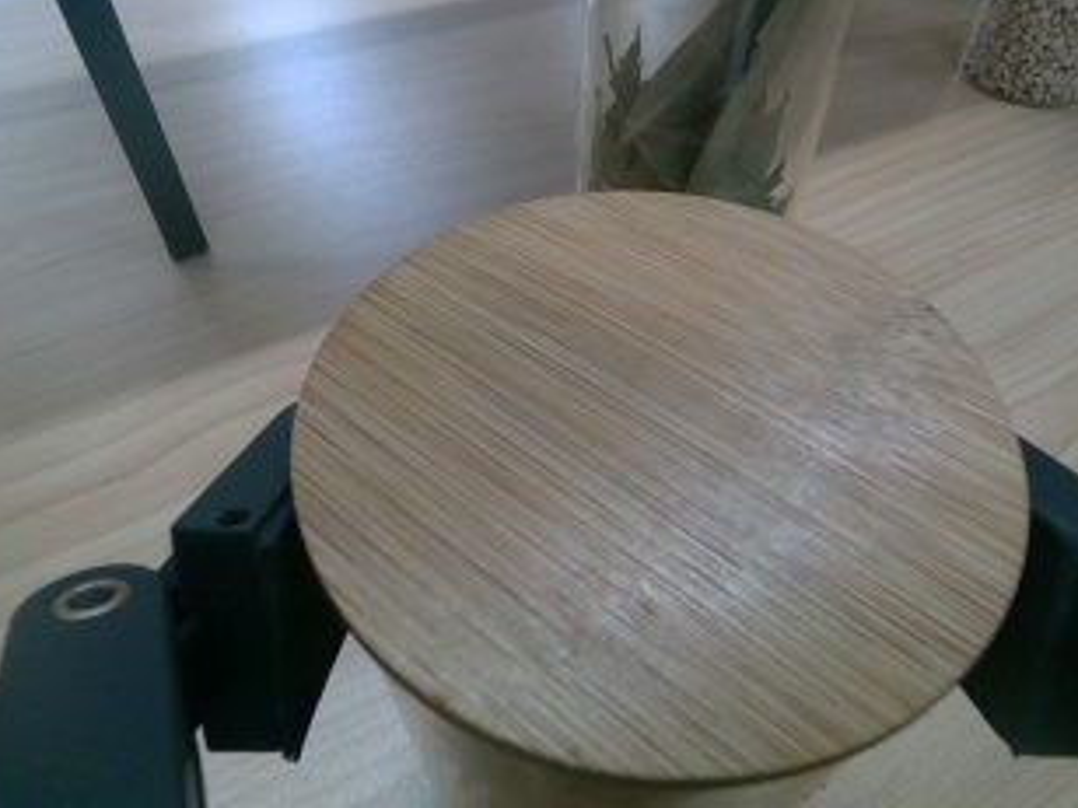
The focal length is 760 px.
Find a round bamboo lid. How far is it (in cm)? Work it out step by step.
Pixel: (659, 484)
Edge pixels: (295, 500), (1027, 500)
Size in pixels = 1027 − 295 = 732 px
Real size ≈ 5.8 cm
Distance from the camera = focal length × real size / size in pixels = 760 × 5.8 / 732 = 6.0 cm
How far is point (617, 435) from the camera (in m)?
0.06
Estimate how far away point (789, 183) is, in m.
0.21
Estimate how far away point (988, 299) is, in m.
0.26
